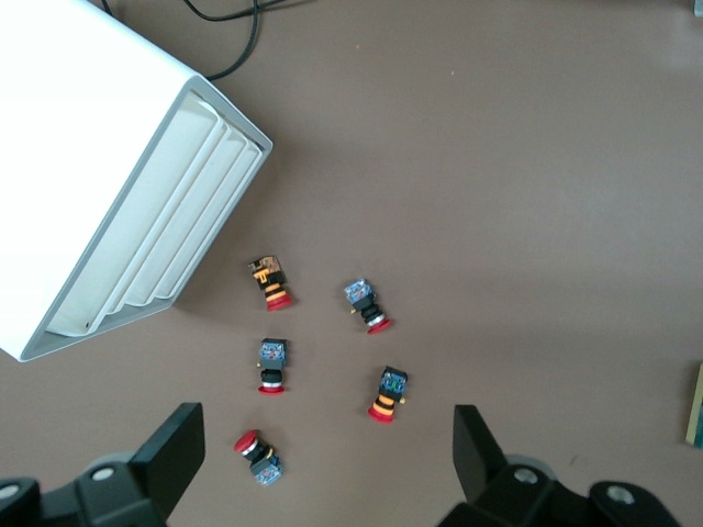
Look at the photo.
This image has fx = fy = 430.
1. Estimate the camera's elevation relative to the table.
0.625 m
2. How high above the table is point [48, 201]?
0.289 m
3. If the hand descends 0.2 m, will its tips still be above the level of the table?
Yep
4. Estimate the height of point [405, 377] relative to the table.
0.020 m
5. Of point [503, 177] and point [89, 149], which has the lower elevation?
Point [503, 177]
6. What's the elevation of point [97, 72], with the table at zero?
0.290 m
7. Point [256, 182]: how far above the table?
0.000 m
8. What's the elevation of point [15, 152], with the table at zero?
0.289 m
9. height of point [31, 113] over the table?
0.289 m
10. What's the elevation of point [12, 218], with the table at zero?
0.289 m
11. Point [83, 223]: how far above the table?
0.290 m
